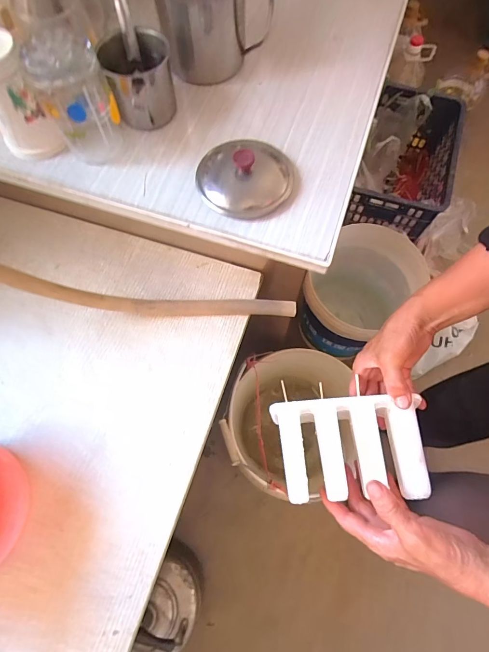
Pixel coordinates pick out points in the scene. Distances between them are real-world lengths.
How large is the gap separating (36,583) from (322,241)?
48.6 cm

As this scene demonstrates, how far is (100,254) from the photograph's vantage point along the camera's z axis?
1.770 ft

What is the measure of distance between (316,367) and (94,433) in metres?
0.496

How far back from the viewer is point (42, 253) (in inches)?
21.41

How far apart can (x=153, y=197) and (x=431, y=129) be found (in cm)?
139.0

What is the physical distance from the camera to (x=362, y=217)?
3.752 ft

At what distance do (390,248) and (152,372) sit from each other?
76.4cm

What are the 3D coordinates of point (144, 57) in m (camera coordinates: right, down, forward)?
(-0.113, -0.304, 0.388)

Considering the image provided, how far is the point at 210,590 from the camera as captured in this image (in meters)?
0.917

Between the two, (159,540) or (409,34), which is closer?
(159,540)

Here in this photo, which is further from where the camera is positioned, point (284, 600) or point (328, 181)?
point (284, 600)

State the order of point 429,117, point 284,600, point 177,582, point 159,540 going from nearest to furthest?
1. point 159,540
2. point 177,582
3. point 284,600
4. point 429,117

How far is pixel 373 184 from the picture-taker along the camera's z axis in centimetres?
127.8

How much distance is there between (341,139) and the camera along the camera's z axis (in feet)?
1.318

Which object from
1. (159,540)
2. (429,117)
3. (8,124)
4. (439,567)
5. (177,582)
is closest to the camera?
(439,567)

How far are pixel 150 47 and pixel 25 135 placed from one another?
167mm

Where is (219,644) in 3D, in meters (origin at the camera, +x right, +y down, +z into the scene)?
(-0.066, 0.841, 0.907)

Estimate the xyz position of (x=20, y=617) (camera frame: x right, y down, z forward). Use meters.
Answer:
(-0.244, 0.318, 0.375)

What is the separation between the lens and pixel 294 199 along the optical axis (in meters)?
0.361

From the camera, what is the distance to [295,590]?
0.985m

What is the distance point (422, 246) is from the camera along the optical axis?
1238mm

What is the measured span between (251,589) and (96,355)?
0.865 metres

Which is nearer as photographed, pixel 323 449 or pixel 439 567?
pixel 439 567
